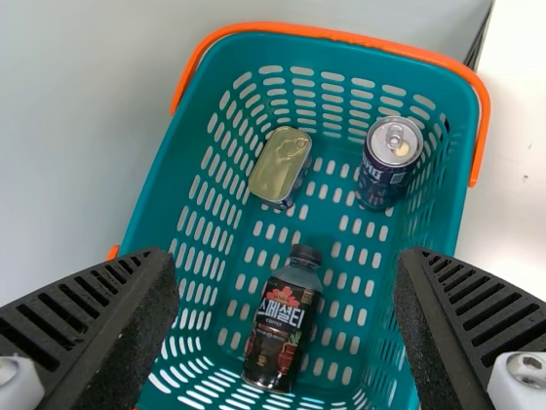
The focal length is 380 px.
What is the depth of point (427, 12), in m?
0.48
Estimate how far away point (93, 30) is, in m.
0.44
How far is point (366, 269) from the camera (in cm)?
49.0
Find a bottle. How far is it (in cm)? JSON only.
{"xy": [283, 322], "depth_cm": 41.3}
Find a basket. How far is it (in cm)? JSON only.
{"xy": [146, 215], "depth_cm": 31.5}
